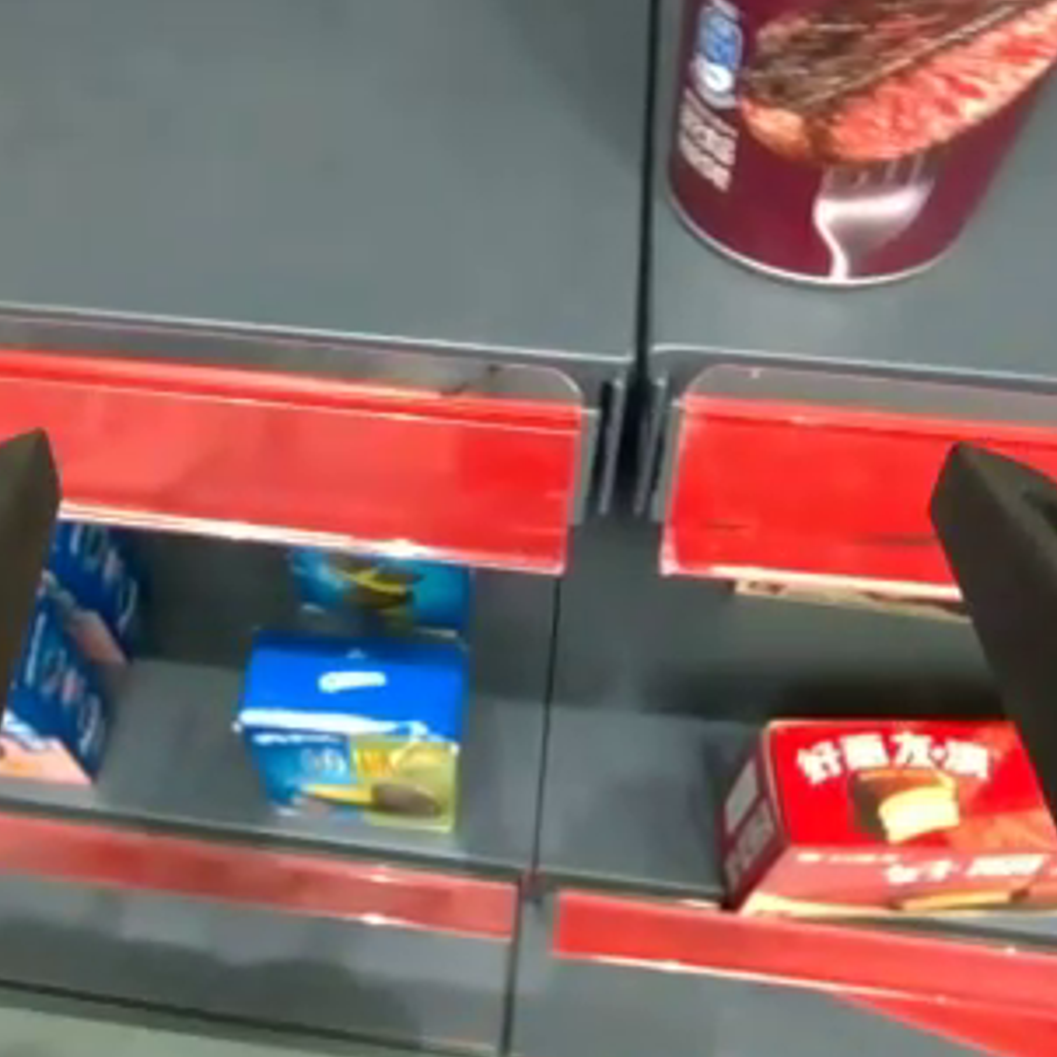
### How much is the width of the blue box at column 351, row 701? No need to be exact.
roughly 10 cm

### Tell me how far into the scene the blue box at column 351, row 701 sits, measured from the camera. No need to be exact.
roughly 50 cm

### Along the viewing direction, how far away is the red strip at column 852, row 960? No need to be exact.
roughly 56 cm

